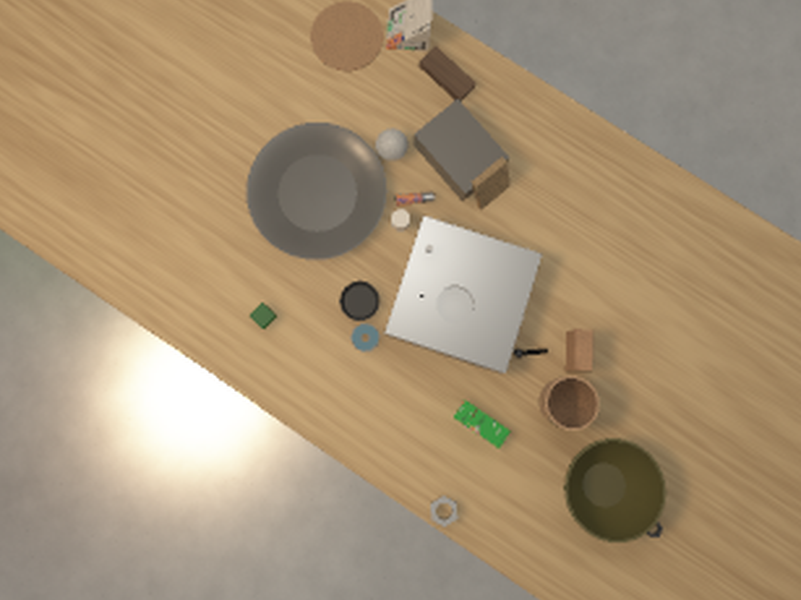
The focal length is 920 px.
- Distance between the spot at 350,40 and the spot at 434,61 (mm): 119
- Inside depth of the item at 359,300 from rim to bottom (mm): 9
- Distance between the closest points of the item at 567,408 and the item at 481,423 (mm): 44
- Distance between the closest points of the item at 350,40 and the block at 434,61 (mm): 57
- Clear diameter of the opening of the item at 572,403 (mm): 58
